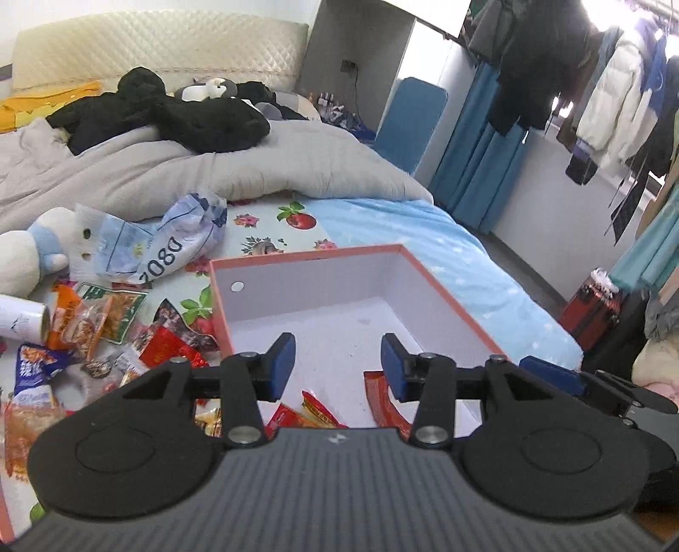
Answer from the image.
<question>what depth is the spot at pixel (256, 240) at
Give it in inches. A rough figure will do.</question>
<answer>approximately 24 inches</answer>
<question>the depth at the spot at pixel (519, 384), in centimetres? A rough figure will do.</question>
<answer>approximately 8 centimetres</answer>
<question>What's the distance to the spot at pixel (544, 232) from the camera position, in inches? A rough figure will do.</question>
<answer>approximately 75 inches</answer>
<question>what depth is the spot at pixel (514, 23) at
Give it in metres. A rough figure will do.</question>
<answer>approximately 0.94 metres</answer>
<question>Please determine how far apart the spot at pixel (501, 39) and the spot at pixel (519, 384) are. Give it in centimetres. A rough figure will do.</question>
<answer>approximately 160 centimetres</answer>
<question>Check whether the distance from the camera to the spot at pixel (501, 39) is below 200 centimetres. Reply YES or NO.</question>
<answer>YES</answer>
